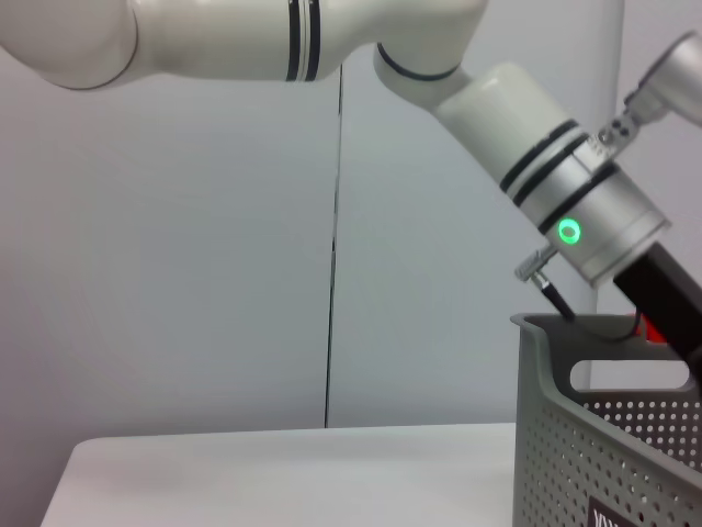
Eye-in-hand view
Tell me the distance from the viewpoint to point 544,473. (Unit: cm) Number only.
44.2

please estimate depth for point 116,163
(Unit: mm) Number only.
745

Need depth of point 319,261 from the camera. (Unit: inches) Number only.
32.2

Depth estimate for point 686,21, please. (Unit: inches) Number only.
32.1

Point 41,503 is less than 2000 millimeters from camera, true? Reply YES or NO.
YES

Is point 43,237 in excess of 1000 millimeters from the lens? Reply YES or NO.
NO

